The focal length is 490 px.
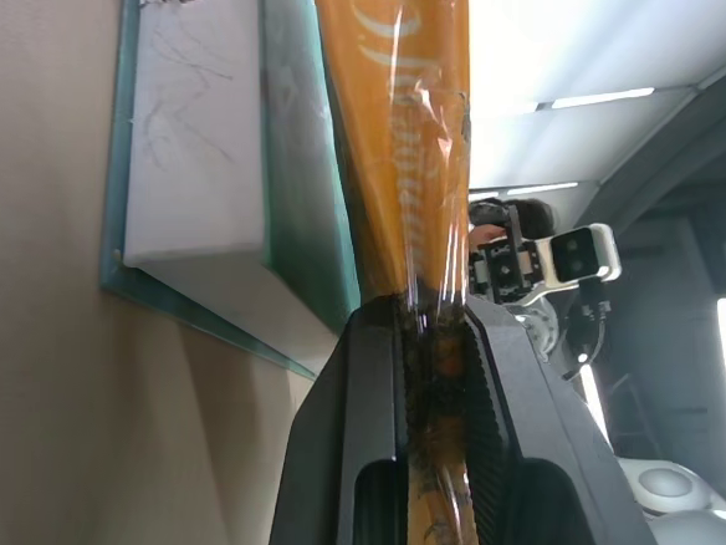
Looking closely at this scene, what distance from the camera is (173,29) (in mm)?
103

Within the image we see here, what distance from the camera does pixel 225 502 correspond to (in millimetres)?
135

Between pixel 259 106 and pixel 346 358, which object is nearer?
pixel 346 358

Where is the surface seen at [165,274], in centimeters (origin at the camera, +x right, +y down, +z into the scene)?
(-3.9, 0.0, 9.8)

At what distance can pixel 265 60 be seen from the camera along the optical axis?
3.94 inches

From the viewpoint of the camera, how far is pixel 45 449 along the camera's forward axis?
2.89 inches

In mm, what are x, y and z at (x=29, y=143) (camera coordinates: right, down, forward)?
(-52, -20, 76)

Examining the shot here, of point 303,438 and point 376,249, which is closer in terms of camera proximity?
point 303,438

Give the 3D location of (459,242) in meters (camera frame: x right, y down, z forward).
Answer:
(0.017, -0.005, 0.085)

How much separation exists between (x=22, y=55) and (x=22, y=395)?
0.05 meters

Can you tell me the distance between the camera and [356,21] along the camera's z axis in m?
0.09

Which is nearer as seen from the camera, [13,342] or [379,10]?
[13,342]

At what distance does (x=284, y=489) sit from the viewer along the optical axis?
6.1 cm

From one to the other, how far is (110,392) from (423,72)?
81 mm

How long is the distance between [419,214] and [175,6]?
0.07m

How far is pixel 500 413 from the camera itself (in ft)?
0.21

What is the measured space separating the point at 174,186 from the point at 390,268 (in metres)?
0.04

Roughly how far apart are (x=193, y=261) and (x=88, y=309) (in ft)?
0.06

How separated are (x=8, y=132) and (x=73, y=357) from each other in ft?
0.12

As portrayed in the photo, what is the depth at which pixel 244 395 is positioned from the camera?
6.16 inches

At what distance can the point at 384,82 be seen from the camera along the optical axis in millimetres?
89
